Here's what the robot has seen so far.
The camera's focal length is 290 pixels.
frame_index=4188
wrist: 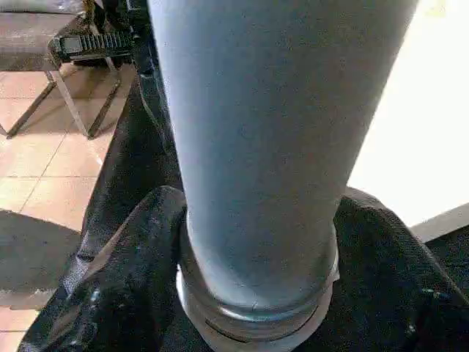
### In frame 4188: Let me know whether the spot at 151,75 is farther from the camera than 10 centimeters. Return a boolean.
True

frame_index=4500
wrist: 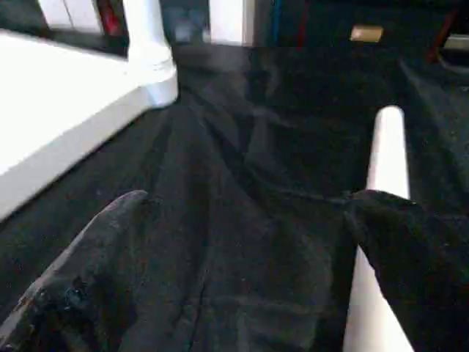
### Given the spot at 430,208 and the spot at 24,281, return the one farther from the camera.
The spot at 430,208.

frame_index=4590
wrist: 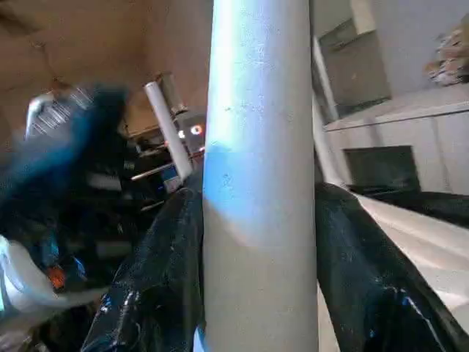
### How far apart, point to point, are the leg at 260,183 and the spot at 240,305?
3.5 centimeters.

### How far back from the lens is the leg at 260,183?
8.7 centimeters.

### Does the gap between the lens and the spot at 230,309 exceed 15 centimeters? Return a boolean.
False

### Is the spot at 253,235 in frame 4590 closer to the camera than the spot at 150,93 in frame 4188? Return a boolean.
True

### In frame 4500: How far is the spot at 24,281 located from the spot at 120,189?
9.5 centimeters.

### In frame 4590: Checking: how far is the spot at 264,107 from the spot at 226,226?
3.9 centimeters.

